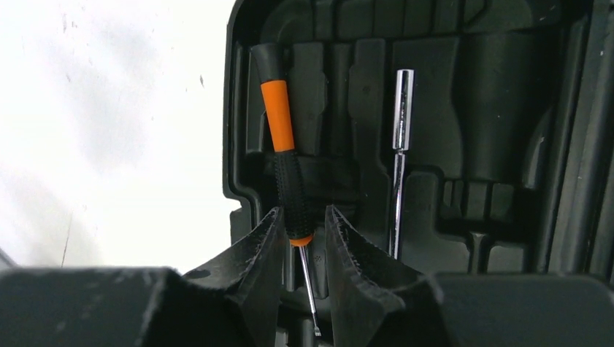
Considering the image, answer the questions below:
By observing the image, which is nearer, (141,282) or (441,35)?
(141,282)

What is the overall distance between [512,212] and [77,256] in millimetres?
343

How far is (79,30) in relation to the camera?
23.1 centimetres

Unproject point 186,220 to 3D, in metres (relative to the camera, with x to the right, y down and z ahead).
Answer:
(-0.089, 0.034, 0.223)

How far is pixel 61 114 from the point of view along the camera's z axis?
0.840ft

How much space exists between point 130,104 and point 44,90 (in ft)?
0.338

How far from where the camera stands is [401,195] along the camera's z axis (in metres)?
0.140

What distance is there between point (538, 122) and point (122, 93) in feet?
0.827

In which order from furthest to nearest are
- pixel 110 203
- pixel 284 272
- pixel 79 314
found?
pixel 110 203
pixel 284 272
pixel 79 314

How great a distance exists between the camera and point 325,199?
0.156 meters

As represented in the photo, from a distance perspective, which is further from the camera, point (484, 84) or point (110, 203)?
point (110, 203)

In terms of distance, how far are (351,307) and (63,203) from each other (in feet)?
1.047

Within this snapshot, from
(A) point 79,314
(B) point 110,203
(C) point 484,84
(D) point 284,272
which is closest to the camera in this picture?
(A) point 79,314

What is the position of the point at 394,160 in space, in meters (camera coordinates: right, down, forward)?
(0.038, -0.006, 0.139)

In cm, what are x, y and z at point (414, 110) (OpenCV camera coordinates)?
(4.6, -2.8, 13.6)

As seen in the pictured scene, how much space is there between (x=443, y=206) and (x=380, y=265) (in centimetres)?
7.4

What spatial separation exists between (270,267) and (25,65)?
319mm

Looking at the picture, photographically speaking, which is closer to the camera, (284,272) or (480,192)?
(480,192)

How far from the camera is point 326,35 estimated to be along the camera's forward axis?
150 mm

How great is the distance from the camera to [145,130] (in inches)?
8.77

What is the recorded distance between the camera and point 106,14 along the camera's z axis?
0.218 m

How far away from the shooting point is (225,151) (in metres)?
0.160

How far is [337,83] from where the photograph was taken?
143 millimetres
